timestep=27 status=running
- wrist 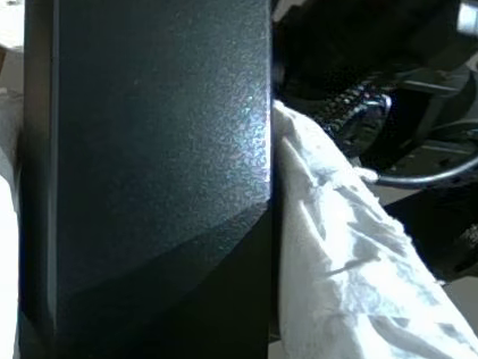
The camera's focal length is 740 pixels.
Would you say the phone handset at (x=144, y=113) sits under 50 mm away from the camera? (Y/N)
N.
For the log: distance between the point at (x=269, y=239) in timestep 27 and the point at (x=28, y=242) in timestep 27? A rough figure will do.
31 mm.
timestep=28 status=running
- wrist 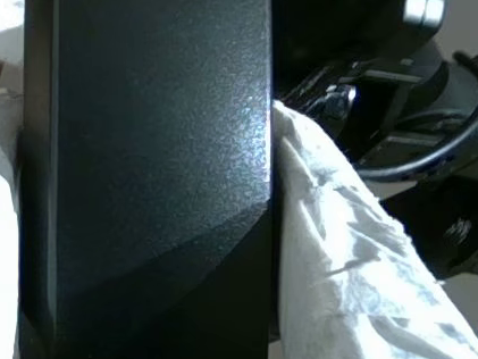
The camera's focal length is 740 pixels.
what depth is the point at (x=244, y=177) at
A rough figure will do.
93 mm.
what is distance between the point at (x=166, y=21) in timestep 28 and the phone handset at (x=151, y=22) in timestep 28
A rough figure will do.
2 mm.
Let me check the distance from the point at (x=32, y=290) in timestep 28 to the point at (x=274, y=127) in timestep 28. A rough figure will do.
39 mm.
